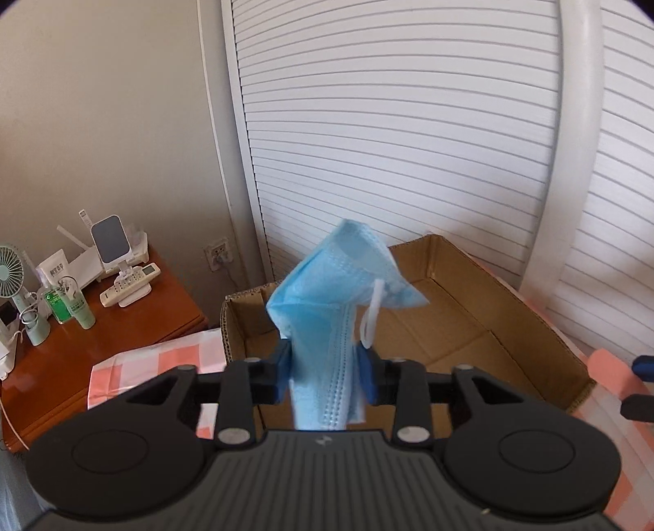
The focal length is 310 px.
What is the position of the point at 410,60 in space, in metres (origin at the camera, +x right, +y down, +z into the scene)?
(0.128, -0.314, 0.353)

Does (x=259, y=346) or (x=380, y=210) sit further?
(x=380, y=210)

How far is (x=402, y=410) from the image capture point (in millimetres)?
70

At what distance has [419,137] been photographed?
1.370ft

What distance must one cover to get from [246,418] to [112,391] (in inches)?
12.80

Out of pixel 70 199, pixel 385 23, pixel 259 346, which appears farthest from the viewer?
pixel 70 199

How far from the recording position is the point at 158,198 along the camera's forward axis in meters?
0.72

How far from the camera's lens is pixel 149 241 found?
75.1 centimetres

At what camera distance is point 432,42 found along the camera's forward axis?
1.024ft

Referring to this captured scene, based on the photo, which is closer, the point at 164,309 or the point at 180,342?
the point at 180,342

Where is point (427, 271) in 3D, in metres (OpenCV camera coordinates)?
(0.132, -0.004, 0.372)

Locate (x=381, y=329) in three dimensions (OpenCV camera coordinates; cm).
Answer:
(6.3, 6.0, 31.7)

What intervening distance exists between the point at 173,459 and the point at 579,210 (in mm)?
405

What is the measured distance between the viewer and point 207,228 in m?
0.87

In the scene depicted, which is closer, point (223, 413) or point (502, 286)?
point (223, 413)

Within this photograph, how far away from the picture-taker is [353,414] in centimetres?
11.8

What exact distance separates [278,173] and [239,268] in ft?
1.32

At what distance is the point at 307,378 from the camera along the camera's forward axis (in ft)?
0.40

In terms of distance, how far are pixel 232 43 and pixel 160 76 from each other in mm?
202

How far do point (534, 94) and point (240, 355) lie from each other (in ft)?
1.47

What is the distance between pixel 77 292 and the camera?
0.41m

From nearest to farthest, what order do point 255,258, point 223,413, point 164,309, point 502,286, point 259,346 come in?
point 223,413, point 502,286, point 259,346, point 164,309, point 255,258

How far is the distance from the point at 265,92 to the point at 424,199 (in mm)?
456
